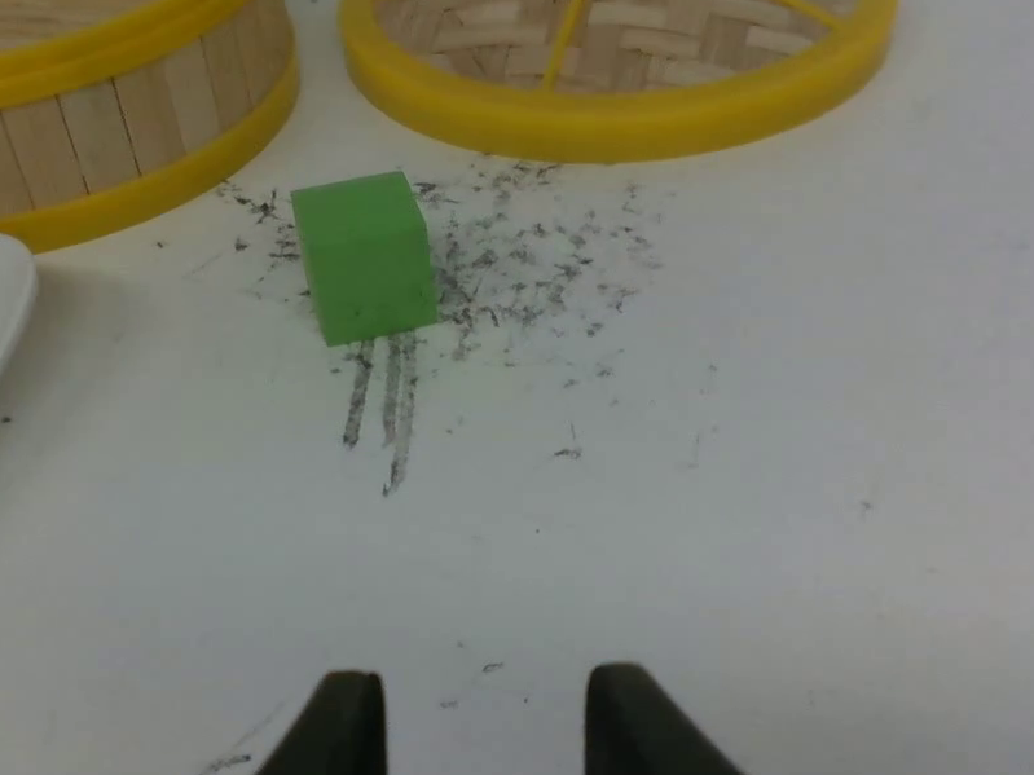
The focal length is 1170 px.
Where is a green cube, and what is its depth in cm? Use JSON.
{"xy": [360, 221], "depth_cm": 33.6}
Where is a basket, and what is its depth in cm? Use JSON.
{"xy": [26, 102], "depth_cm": 36.6}
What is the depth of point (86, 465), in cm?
32.1
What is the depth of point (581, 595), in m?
0.27
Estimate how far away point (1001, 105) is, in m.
0.42
